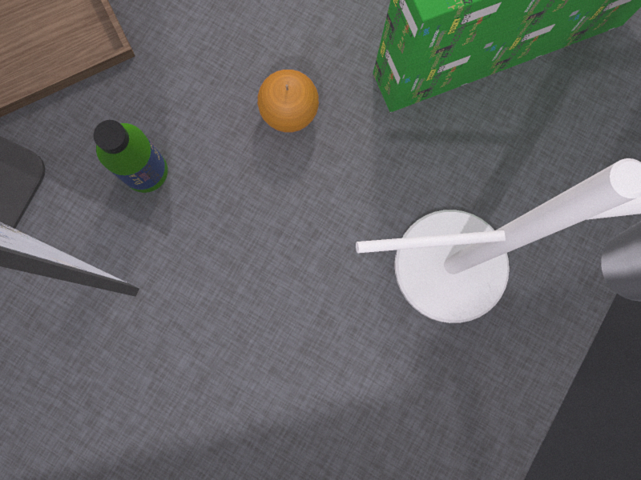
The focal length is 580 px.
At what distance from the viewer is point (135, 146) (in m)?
0.579

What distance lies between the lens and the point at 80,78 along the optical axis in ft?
2.259

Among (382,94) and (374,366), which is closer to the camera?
(374,366)

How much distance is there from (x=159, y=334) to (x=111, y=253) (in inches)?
4.25

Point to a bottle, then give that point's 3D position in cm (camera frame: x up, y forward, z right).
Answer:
(130, 155), at (8.4, 57.7, -18.8)

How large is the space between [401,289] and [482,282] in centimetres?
9.1

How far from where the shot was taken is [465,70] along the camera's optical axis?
25.63 inches

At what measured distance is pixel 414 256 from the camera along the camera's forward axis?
65.3cm

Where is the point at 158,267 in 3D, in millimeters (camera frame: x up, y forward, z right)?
(-31, 660, -183)

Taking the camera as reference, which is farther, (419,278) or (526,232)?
(419,278)

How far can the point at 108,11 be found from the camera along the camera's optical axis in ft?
2.264

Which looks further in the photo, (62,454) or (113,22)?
(113,22)

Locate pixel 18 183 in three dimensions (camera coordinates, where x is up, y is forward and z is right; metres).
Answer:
(0.064, 0.662, -0.343)

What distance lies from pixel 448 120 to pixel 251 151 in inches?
9.32

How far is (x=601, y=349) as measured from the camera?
1.522 m

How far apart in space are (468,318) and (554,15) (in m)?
0.328

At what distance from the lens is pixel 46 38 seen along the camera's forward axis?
2.292 ft

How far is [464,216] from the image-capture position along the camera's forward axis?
0.662 meters
